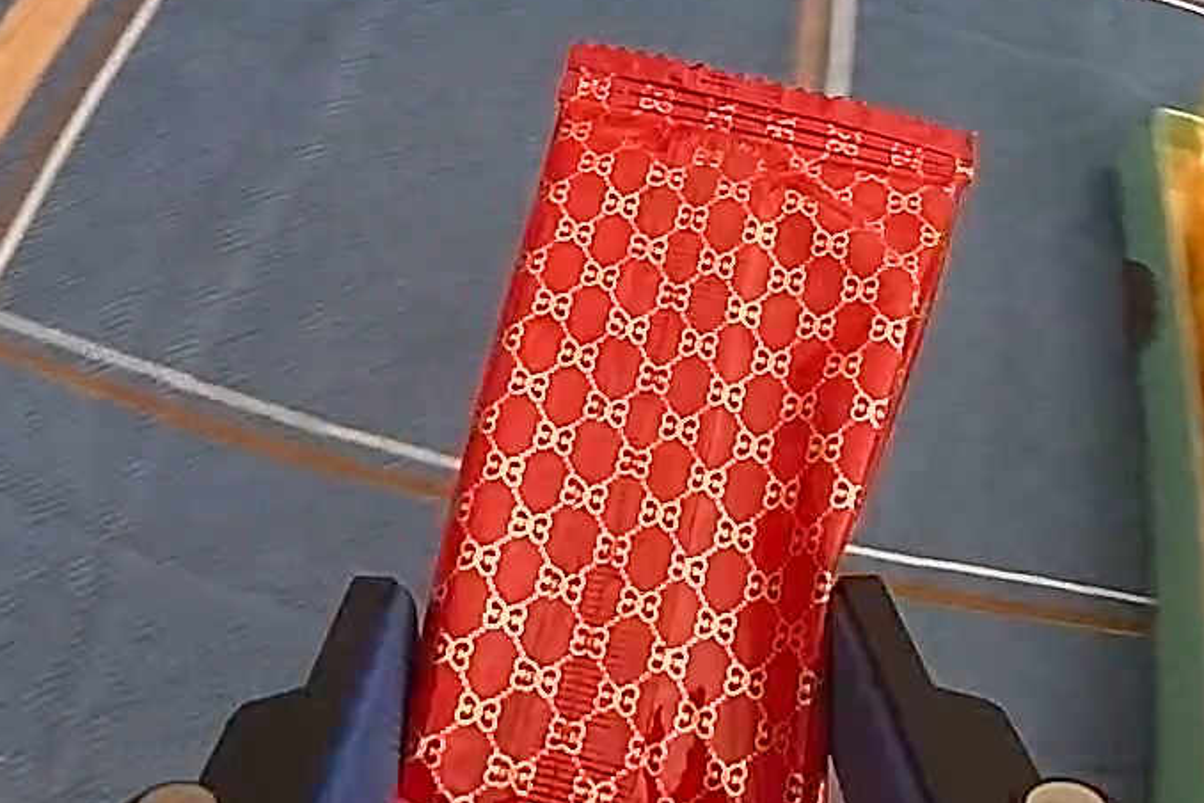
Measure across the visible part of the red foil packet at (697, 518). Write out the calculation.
True size ~ 4.6 cm
Edges: (459, 479), (845, 543)
Size in pixels = sqrt((845 - 459)**2 + (543 - 479)**2) = 391 px
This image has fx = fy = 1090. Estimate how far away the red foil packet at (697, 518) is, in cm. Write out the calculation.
Depth = focal length * true size / size in pixels = 1090 * 4.6 / 391 = 12.8 cm
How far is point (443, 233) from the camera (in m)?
0.267
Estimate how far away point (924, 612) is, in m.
0.236
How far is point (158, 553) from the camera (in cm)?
21.9
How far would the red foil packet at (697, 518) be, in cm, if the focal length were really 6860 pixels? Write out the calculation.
Depth = focal length * true size / size in pixels = 6860 * 4.6 / 391 = 80.7 cm
